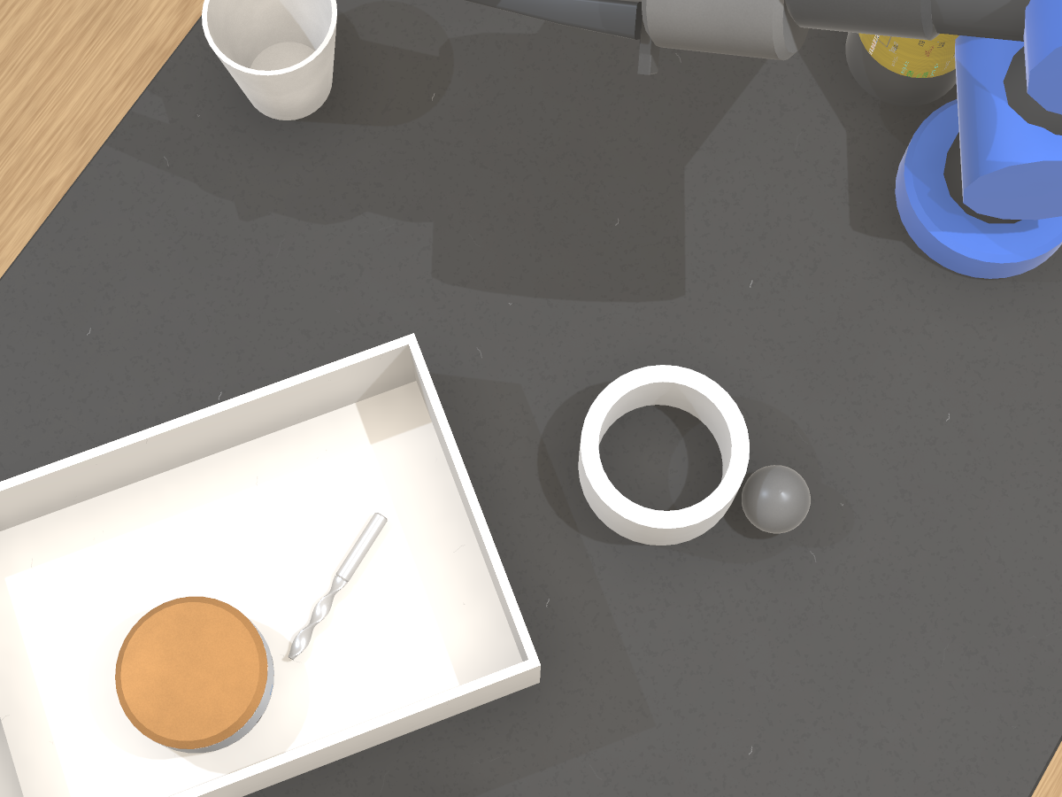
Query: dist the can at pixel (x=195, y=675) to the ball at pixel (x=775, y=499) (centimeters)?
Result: Approximately 34.1cm.
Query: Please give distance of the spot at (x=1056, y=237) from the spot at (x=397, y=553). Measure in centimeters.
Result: Approximately 43.5cm.
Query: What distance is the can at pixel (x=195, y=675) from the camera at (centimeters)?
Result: Approximately 98.6cm.
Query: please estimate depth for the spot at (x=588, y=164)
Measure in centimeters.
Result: Approximately 111.3cm.
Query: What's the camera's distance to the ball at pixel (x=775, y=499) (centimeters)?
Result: Approximately 101.3cm.
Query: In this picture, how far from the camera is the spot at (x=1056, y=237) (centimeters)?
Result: Approximately 106.3cm.
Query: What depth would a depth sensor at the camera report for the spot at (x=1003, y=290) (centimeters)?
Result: Approximately 109.0cm.
